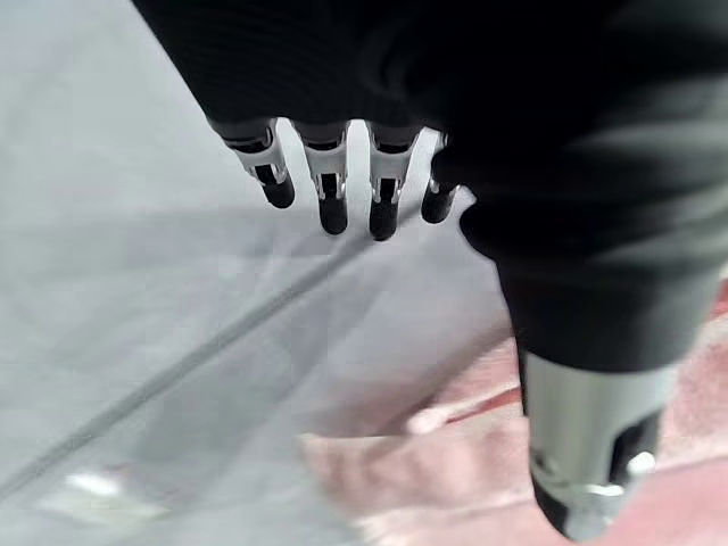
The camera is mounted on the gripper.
Of pixel x=278, y=428 and pixel x=52, y=263, which sits deeper in the scene?
pixel x=278, y=428
I want to know how far pixel x=601, y=523 is from the camera. Use mm. Just the number.
95
Work out how far pixel x=229, y=131 is from the camera's viewpoint. Use mm. Just the number.
106
Please tell me the depth of pixel x=306, y=502 as seen from the camera. Use mm. Just the number.
441
Can you tell how far pixel x=80, y=315 is from the camera? Use mm. Just the number.
277
